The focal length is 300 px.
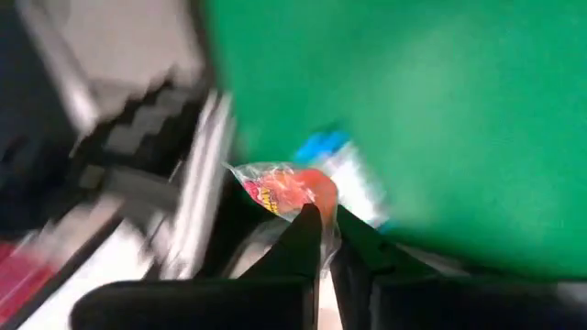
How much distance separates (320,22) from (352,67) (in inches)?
1.27

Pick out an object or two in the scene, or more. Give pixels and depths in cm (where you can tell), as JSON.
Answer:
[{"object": "clear-wrapped red candy", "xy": [282, 192]}, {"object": "blue-and-white candy", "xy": [341, 162], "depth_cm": 23.2}]

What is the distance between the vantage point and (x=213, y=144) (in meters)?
0.23

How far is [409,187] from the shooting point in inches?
9.06

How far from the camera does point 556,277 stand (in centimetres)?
24.0

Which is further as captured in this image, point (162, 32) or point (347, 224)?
point (162, 32)

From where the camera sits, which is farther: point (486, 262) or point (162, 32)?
point (486, 262)

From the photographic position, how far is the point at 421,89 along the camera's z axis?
17.5cm

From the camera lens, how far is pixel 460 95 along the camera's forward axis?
17.0cm

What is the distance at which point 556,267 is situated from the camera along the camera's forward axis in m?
0.23

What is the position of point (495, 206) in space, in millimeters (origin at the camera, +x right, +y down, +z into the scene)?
(142, 29, 214)

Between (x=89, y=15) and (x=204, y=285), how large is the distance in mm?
275

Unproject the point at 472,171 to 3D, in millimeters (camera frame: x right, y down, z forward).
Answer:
(118, 4, 201)

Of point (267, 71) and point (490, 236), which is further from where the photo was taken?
point (490, 236)

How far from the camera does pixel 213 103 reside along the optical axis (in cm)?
23.3

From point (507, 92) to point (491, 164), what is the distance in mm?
53

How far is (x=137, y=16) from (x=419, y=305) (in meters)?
0.25

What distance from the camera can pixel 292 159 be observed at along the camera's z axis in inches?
10.01
